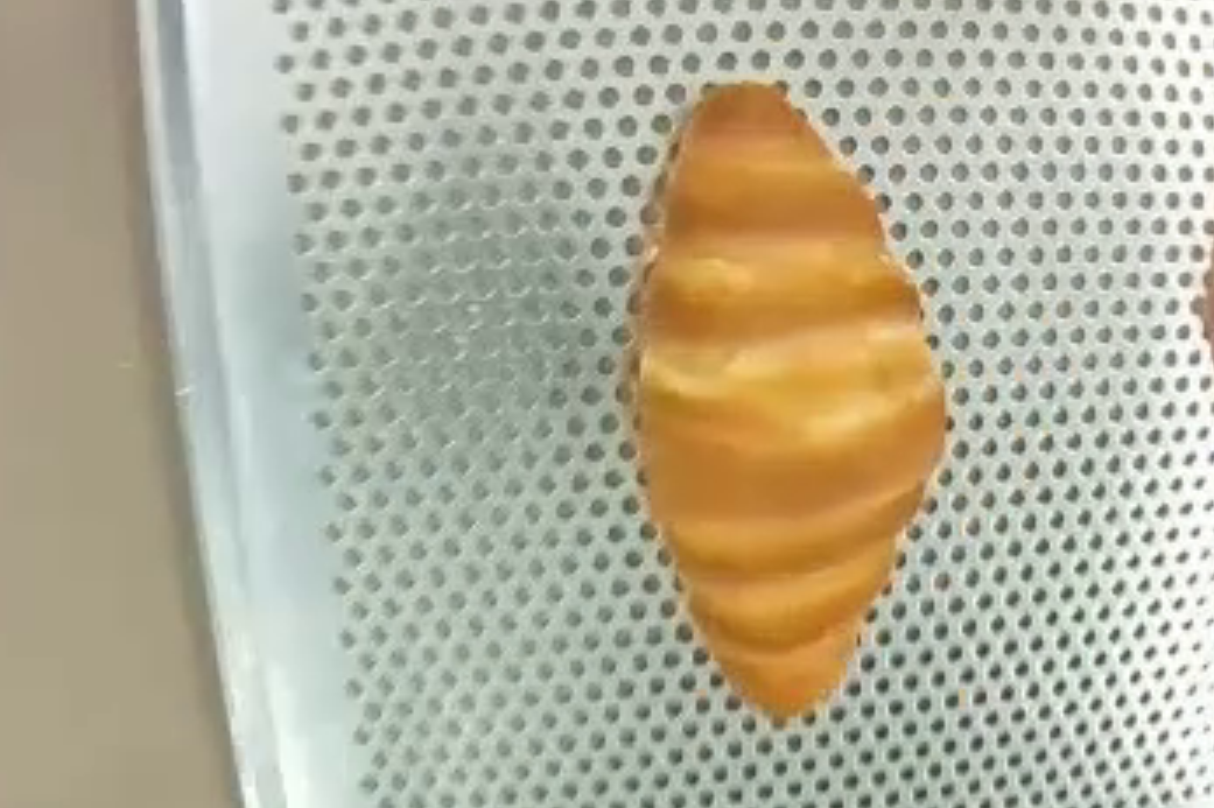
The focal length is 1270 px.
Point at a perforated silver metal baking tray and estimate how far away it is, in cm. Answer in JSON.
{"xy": [439, 5], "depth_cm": 27.0}
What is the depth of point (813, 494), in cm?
26.4
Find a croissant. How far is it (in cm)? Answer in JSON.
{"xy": [788, 379], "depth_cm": 25.8}
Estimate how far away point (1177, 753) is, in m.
0.347
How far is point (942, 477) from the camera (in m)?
0.318
